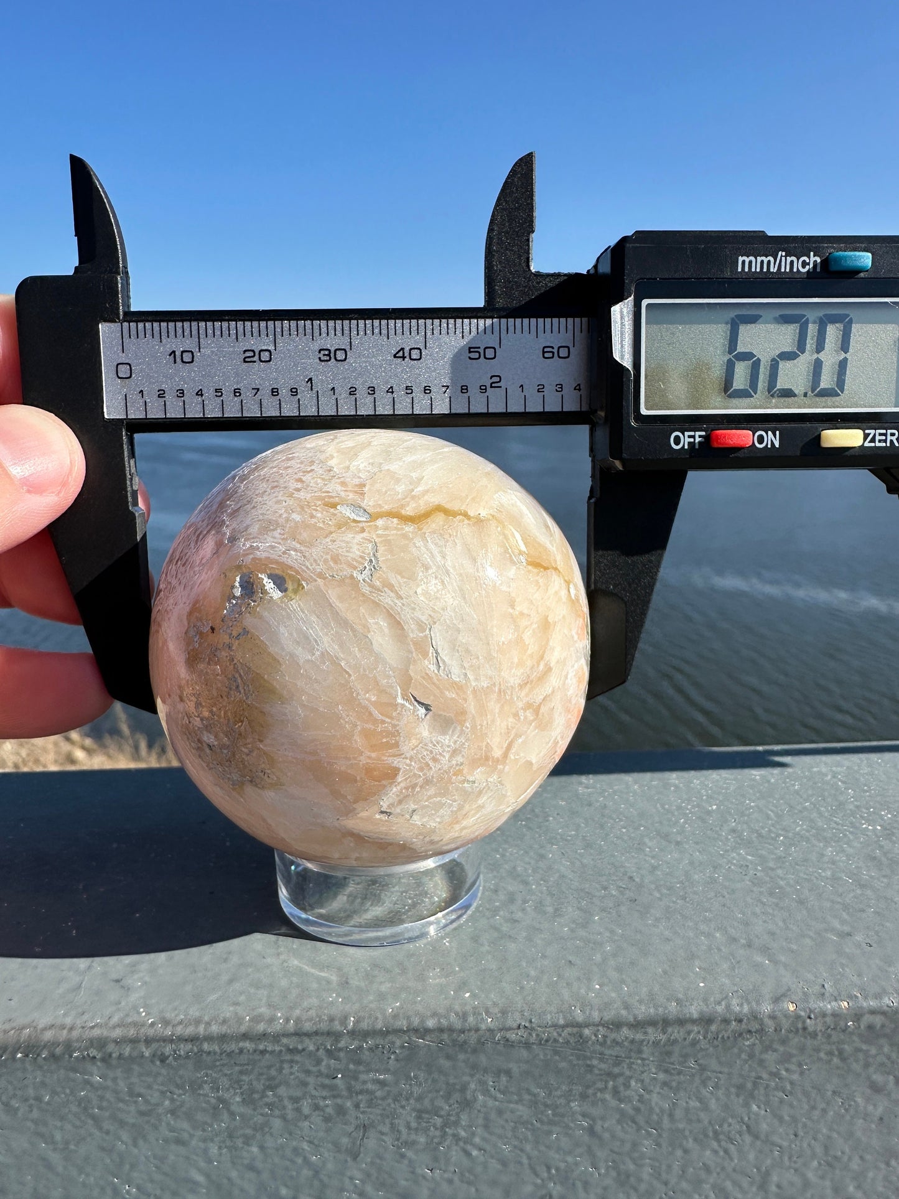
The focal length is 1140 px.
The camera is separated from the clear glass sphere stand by 18 cm.
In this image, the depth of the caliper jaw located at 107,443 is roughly 18 cm.
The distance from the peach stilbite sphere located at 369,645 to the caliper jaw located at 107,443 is 7 cm.
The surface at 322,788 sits 14 cm from the camera.
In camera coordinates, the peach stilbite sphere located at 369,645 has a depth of 14 cm.
